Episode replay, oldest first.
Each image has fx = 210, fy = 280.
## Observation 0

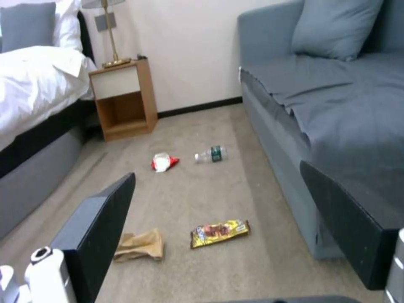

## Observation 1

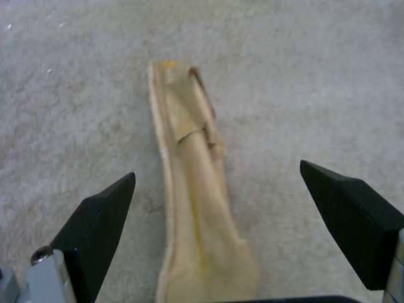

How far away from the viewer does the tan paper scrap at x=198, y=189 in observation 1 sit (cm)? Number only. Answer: 15.8
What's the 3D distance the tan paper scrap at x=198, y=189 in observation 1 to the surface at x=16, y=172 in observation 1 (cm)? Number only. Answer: 15.1
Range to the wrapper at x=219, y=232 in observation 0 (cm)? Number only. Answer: 72.5
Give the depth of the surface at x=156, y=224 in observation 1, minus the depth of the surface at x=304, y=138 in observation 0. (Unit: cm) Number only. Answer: -31.8
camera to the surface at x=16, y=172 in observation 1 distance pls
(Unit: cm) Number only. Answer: 17.0
